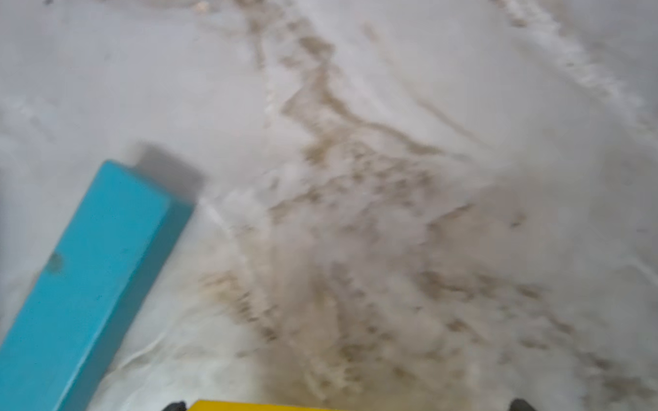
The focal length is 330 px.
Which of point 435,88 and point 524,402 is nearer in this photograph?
point 524,402

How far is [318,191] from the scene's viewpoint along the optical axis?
0.402 ft

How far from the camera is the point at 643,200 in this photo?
4.28 inches

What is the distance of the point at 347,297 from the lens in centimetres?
11.5

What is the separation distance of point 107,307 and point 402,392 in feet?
0.34

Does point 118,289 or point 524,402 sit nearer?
point 524,402

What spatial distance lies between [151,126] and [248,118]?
3.9cm

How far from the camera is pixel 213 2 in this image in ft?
0.45

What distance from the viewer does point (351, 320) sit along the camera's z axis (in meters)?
0.11

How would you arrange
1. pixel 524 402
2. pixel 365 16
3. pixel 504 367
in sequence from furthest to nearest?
pixel 365 16
pixel 504 367
pixel 524 402

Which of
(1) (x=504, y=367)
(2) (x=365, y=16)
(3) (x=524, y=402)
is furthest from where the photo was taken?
(2) (x=365, y=16)

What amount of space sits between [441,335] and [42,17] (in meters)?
0.20

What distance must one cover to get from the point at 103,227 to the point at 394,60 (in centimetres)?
11.7

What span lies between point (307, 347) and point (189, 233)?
5.9 centimetres

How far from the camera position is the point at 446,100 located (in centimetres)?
12.2

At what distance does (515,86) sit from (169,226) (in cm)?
13.3

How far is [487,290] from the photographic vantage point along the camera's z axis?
10.9 cm

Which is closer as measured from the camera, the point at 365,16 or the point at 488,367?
the point at 488,367

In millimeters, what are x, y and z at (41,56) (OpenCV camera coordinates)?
(-115, -55, 144)

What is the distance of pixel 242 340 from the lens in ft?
0.39

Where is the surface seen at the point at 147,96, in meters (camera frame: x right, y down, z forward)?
(-0.070, -0.039, 0.136)

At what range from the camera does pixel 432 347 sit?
108mm

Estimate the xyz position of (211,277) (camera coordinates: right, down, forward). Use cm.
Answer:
(-4.3, 2.6, 12.4)
